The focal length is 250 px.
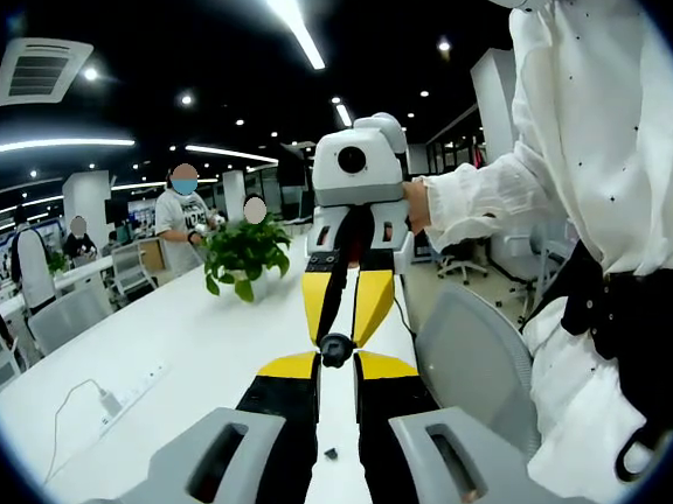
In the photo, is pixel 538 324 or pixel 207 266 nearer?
pixel 538 324

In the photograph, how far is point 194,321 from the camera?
2.346ft

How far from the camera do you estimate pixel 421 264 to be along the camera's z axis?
313.4 centimetres

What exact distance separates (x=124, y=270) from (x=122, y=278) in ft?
0.400

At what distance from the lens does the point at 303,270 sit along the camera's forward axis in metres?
1.157

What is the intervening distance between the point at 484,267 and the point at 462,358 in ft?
8.935

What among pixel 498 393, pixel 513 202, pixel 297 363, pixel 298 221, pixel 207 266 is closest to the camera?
pixel 297 363

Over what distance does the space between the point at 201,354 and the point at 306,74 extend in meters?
3.968

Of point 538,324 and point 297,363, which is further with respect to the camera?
point 538,324

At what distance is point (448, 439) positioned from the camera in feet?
0.160

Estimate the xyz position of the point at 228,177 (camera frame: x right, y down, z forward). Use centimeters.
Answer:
(-263.5, -180.5, 542.4)

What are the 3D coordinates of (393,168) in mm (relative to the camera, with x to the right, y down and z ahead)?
(47, -69, 192)

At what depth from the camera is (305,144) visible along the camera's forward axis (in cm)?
558.3

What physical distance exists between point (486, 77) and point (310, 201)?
280.7cm

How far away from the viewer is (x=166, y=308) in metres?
0.816

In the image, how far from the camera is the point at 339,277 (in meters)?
0.173

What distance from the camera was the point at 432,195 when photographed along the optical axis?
0.288m

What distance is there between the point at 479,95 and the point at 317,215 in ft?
12.132

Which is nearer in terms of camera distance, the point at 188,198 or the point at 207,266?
the point at 207,266

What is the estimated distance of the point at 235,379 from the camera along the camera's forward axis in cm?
44.6

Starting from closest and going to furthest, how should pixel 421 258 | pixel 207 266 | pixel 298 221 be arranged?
1. pixel 207 266
2. pixel 298 221
3. pixel 421 258

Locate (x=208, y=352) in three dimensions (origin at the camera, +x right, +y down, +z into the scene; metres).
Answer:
(-0.332, 0.265, 0.542)

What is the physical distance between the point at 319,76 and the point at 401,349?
4062mm
